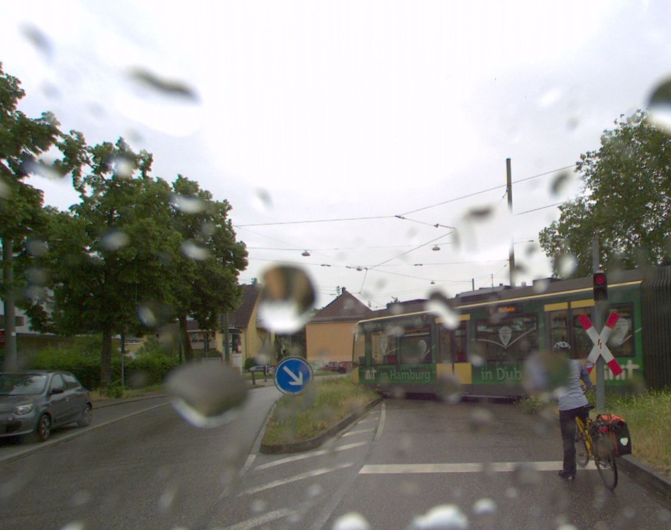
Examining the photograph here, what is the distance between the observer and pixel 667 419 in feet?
20.3

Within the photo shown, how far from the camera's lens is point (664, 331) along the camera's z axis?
9726 mm

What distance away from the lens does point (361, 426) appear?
10.4 meters

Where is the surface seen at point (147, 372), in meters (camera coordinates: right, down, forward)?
(-12.03, 7.32, 36.48)

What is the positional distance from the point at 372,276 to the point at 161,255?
17218mm

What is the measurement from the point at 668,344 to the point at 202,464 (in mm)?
9606

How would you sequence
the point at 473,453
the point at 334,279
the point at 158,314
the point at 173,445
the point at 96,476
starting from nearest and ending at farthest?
the point at 473,453, the point at 96,476, the point at 334,279, the point at 173,445, the point at 158,314

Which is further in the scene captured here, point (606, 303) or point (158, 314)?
point (158, 314)

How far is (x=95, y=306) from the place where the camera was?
953 inches

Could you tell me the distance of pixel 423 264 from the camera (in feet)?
79.8

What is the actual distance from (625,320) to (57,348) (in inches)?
1396

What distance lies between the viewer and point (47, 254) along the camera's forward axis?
24528 millimetres

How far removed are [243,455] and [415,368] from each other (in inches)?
356

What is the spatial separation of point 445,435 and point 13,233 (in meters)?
16.5

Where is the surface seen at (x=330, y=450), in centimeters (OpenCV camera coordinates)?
(-5, 309, 835)

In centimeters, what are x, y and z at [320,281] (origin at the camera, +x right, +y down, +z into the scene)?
(-18, 31, 928)

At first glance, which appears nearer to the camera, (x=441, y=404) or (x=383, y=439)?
(x=383, y=439)

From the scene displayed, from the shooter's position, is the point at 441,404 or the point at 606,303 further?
the point at 441,404

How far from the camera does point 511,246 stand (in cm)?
2544

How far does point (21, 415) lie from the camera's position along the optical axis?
11.9 metres

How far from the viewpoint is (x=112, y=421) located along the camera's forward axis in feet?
51.5

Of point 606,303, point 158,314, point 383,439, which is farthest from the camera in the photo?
point 158,314

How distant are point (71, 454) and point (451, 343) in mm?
9844
